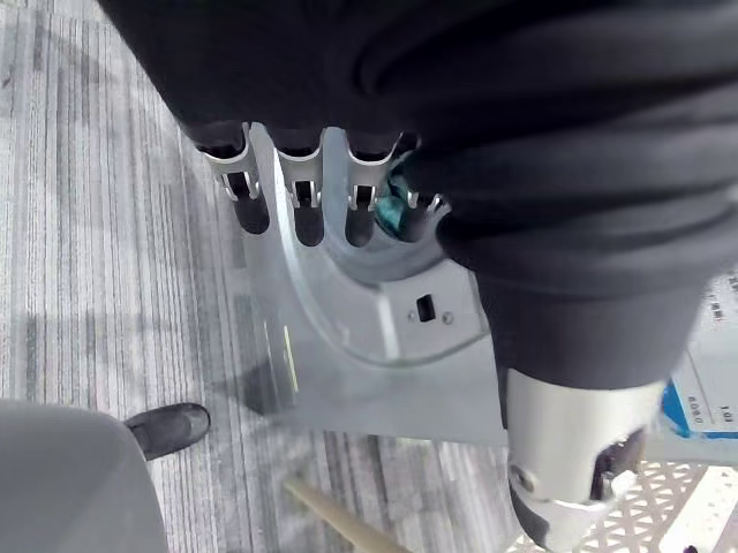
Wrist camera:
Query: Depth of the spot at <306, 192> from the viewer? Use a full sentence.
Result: The distance between the lens and the spot at <306, 192> is 0.151 m.
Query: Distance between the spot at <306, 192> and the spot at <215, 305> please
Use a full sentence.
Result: A straight line from the spot at <306, 192> to the spot at <215, 305> would be 0.531 m long.
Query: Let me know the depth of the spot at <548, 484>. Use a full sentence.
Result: The range from the camera to the spot at <548, 484> is 0.098 m.
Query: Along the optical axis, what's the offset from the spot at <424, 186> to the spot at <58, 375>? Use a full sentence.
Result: The spot at <58, 375> is farther from the camera than the spot at <424, 186> by 0.425 m.
